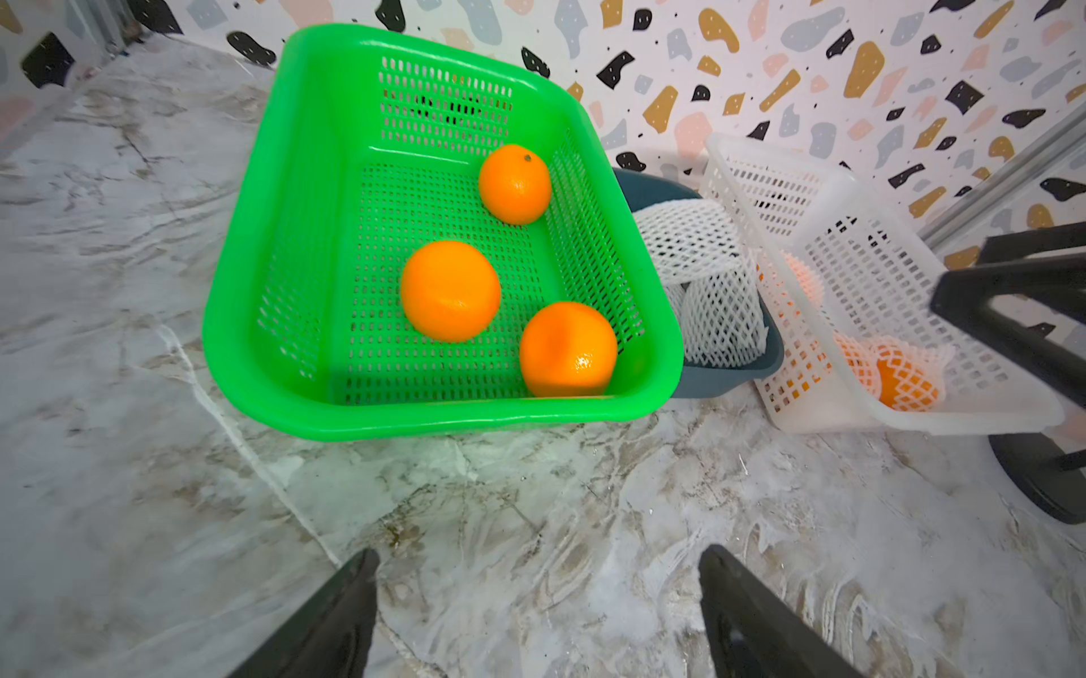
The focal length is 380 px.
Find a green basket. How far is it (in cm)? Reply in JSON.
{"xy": [439, 419], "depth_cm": 18.9}
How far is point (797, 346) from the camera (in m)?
0.321
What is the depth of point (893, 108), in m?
0.501
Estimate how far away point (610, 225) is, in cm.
30.4
